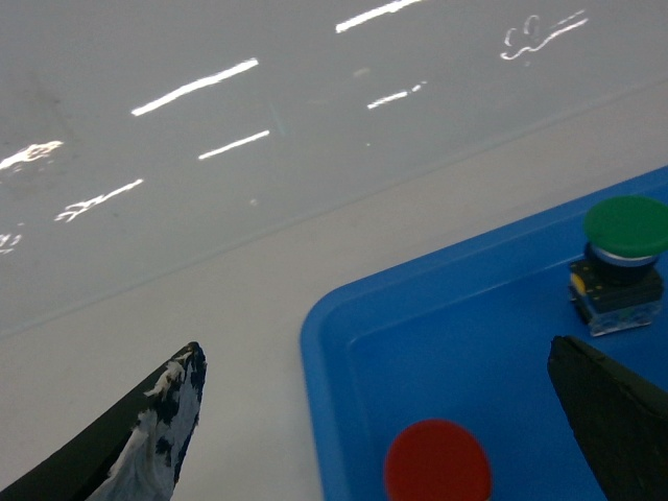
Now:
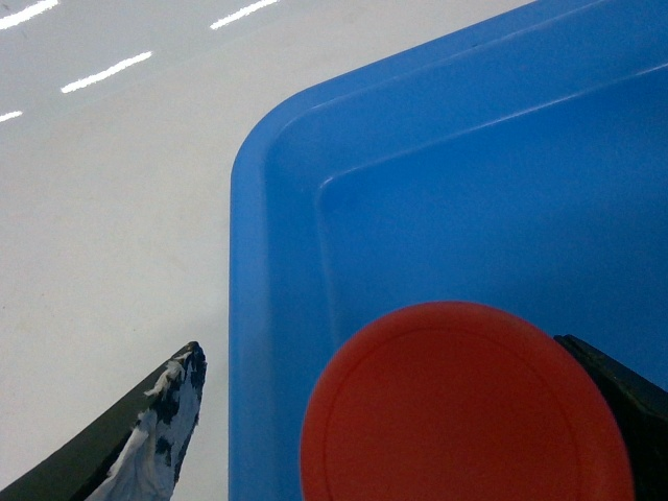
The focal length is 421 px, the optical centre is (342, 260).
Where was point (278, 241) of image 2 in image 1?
[333, 383]
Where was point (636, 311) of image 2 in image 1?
[533, 416]
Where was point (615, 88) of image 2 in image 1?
[515, 282]
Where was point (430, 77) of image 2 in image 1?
[412, 281]
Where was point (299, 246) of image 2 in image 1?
[343, 385]
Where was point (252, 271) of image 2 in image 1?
[323, 403]
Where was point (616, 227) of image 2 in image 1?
[520, 367]
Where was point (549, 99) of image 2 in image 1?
[480, 289]
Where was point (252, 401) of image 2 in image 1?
[334, 478]
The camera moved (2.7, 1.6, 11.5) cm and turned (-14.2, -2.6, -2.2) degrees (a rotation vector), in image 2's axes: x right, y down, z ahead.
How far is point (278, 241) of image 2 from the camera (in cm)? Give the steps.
In image 1: (333, 383)
Lens distortion: small
Without the rotation = (333, 383) rotated by (14.2, 2.6, 2.2) degrees = (350, 275)
Disparity in x = 350 - 278 = 72 px
Pixels from centre = 350 - 342 = 8 px
Depth = (focal length * move right - pixels from centre * move ahead) / disparity = (421 * 2.7 - 8 * 11.5) / 72 = (1136.7 - 92) / 72 = 1044.7 / 72 = 14.5 cm
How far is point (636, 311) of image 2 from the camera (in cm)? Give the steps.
In image 1: (533, 416)
Lens distortion: small
Without the rotation = (533, 416) rotated by (14.2, 2.6, 2.2) degrees = (540, 314)
Disparity in x = 540 - 636 = -96 px
Pixels from centre = 540 - 342 = 198 px
Depth = (focal length * move right - pixels from centre * move ahead) / disparity = (421 * 2.7 - 198 * 11.5) / (-96) = (1136.7 - 2277) / (-96) = -1140.3 / (-96) = 11.9 cm
